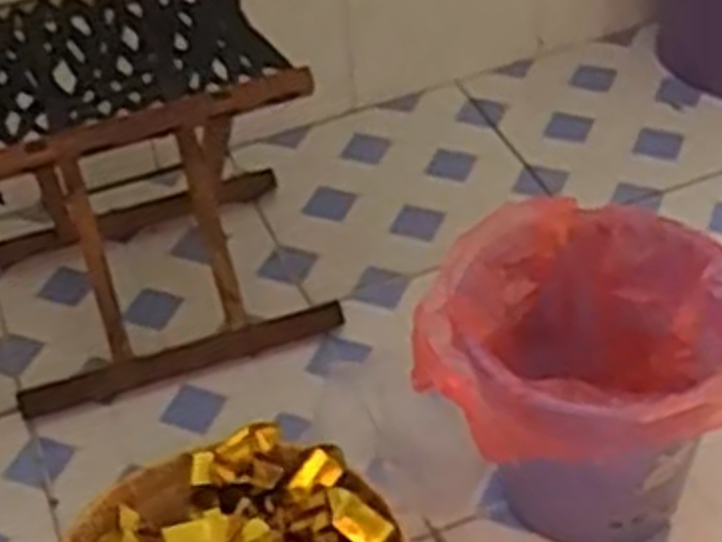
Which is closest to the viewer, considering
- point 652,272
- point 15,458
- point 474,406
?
point 474,406

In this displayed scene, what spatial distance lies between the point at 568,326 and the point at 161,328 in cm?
45.6

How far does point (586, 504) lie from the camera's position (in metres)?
1.018

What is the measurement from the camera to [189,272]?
1372 mm

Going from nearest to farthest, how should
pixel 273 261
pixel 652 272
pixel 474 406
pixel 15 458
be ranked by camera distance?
pixel 474 406 < pixel 652 272 < pixel 15 458 < pixel 273 261

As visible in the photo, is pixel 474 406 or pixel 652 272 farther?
pixel 652 272

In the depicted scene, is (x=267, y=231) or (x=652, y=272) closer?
(x=652, y=272)

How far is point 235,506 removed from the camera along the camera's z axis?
1.010 meters

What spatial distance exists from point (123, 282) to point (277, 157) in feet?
0.871

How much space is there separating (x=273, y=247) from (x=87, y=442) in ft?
1.060

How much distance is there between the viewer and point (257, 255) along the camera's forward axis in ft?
4.570

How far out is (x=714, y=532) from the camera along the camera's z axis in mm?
1068

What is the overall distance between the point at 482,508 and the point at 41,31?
61.4 cm

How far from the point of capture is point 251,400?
122.1cm

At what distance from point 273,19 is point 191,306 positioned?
0.381 m

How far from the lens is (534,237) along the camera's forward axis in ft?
3.404

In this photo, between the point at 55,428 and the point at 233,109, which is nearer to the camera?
the point at 233,109

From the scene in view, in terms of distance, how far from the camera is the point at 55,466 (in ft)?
3.866

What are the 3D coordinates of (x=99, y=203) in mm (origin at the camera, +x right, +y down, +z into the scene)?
(-294, -75, 1399)

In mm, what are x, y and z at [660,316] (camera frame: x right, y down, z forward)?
(244, 37, 1018)

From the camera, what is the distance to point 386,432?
110.3 cm

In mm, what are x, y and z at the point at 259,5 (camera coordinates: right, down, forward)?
(-119, -313, 1474)

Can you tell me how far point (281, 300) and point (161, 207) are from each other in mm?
208
